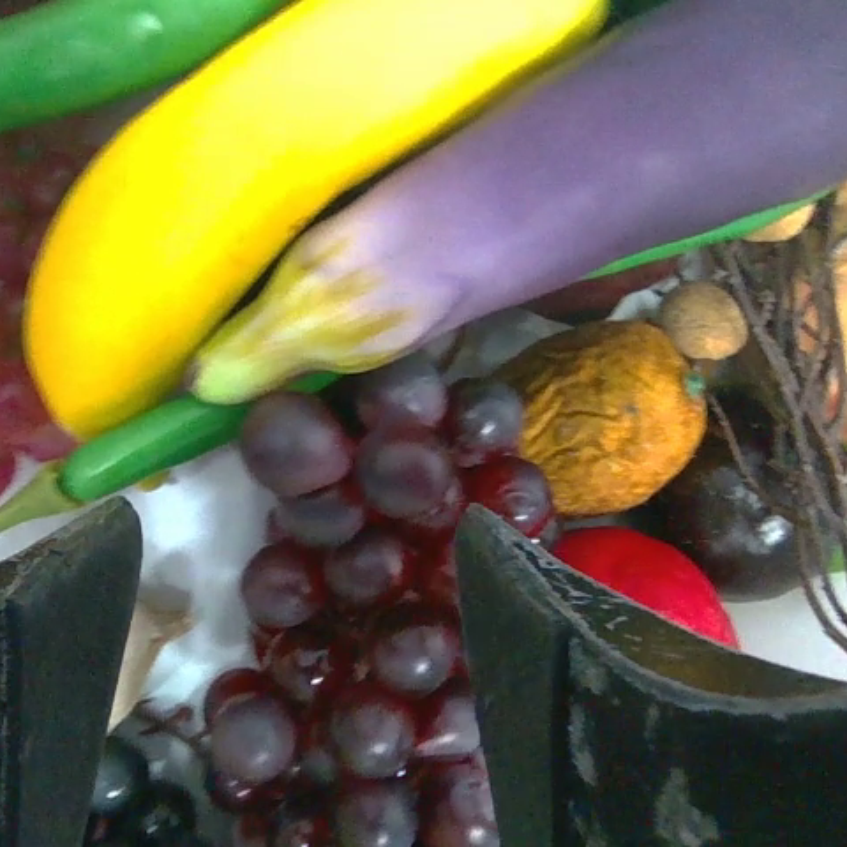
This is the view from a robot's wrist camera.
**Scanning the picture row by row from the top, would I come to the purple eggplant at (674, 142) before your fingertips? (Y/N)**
Y.

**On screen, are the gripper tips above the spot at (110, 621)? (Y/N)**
Y.

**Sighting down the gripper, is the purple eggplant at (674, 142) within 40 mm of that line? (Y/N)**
N.

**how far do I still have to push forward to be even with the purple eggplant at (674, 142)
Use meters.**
0.048

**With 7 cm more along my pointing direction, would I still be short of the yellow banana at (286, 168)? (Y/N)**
N.

